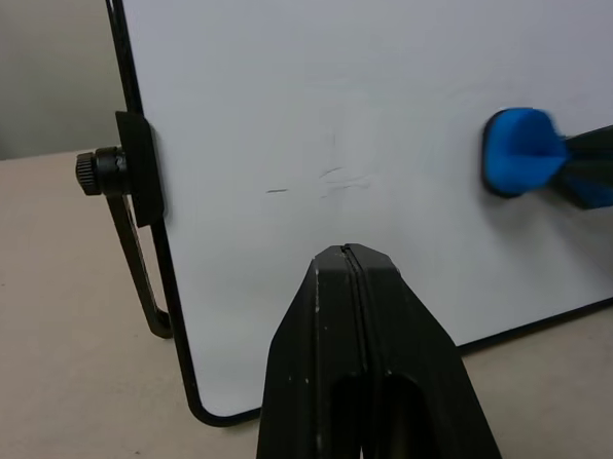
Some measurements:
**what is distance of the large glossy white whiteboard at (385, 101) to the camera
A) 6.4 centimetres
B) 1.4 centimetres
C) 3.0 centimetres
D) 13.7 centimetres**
D) 13.7 centimetres

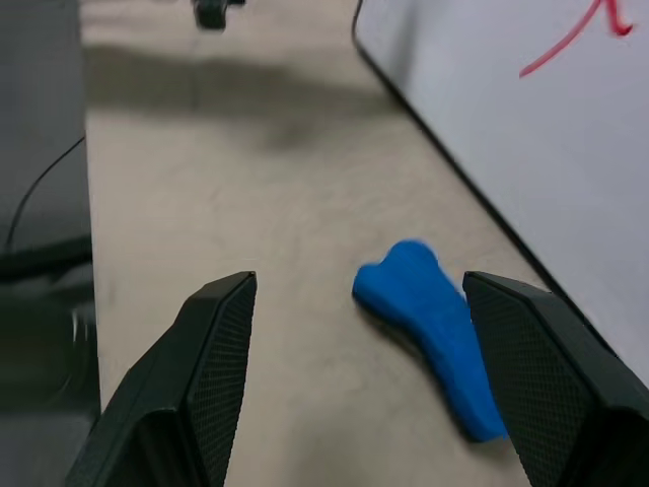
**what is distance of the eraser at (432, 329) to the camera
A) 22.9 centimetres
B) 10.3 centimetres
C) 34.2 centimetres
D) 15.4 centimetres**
D) 15.4 centimetres

